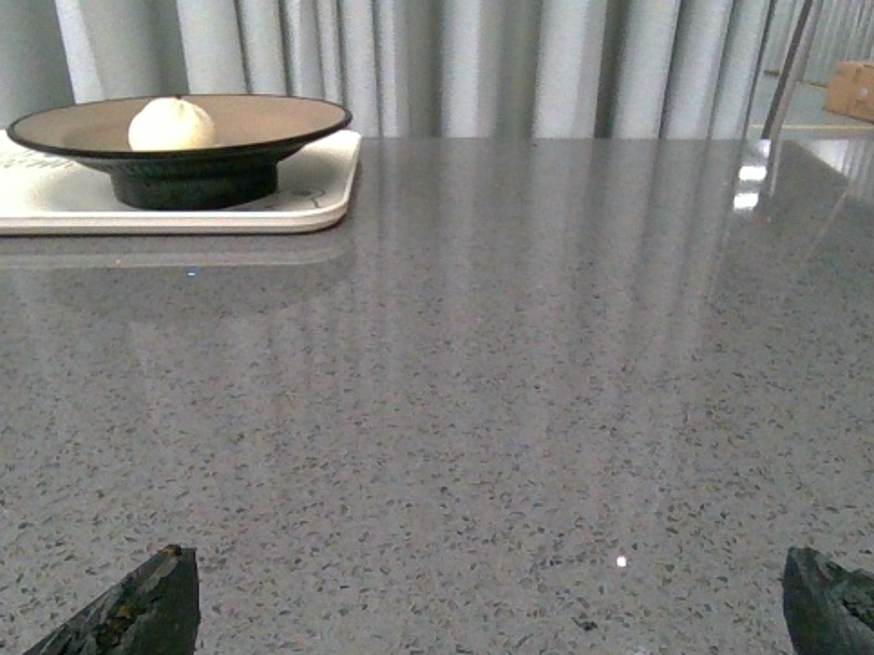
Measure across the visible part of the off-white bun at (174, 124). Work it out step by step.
Real size: about 5.1 cm
Opposite edges: (131, 124), (212, 124)
Apparent size = 212 - 131 = 81 px
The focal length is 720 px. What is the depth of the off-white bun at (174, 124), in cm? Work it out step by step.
Depth = focal length * real size / apparent size = 720 * 5.1 / 81 = 45.3 cm
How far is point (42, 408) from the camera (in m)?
0.269
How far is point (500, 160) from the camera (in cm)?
62.1
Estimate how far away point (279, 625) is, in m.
0.178
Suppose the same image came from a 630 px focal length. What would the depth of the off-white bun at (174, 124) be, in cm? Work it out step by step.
Depth = focal length * real size / apparent size = 630 * 5.1 / 81 = 39.7 cm
